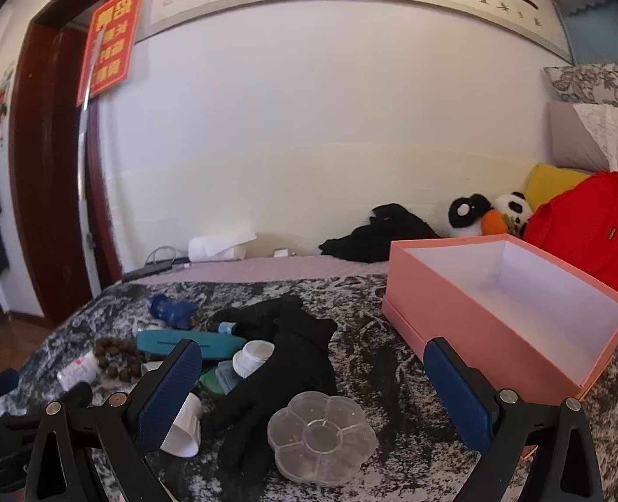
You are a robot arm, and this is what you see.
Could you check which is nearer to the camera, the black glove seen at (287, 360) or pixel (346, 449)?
pixel (346, 449)
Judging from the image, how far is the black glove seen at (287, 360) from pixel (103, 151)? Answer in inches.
around 41.2 inches
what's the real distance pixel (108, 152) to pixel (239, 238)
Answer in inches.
around 26.4 inches
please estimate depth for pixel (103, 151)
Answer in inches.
around 30.2 inches
